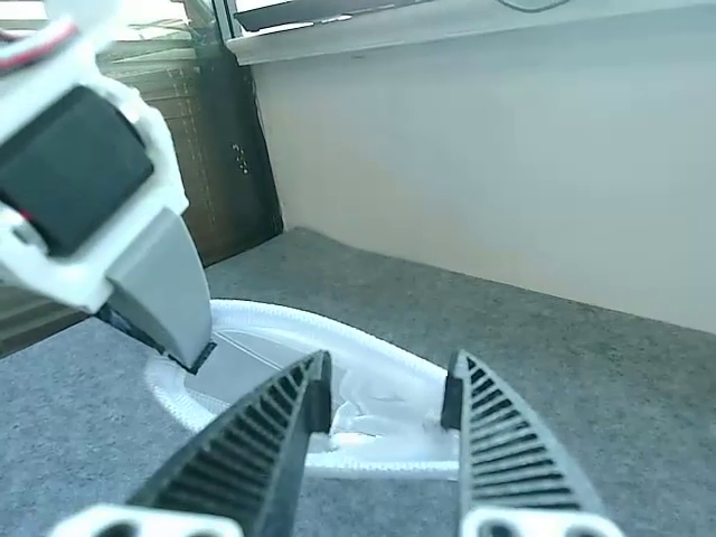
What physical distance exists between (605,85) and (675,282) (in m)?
0.165

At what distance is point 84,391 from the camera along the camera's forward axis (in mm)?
450

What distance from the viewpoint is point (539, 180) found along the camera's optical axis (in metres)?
0.450

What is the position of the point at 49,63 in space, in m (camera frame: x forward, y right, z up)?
(0.103, -0.066, 0.042)

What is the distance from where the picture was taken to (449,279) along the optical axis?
0.547 m

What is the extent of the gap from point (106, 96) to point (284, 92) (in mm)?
562

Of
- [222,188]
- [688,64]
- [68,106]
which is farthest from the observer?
[222,188]

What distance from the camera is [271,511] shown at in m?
0.084

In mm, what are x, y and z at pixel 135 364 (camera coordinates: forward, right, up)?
(481, -223, -90)

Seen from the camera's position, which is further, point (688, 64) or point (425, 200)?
point (425, 200)

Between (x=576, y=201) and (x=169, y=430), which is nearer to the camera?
(x=169, y=430)

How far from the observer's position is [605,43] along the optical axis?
367mm

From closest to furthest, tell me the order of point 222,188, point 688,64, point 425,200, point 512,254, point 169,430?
point 688,64 → point 169,430 → point 512,254 → point 425,200 → point 222,188

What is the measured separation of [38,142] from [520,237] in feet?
1.448

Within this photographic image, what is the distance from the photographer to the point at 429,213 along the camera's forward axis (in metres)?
0.556

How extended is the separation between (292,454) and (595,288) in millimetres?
417

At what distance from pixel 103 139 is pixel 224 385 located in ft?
0.317

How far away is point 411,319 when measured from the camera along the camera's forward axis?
1.579ft

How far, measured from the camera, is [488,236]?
1.684 ft

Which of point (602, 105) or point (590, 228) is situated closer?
point (602, 105)

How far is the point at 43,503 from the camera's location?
1.101 ft

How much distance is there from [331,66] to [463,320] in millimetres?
318

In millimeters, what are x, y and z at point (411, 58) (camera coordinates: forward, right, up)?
(489, 39, 203)
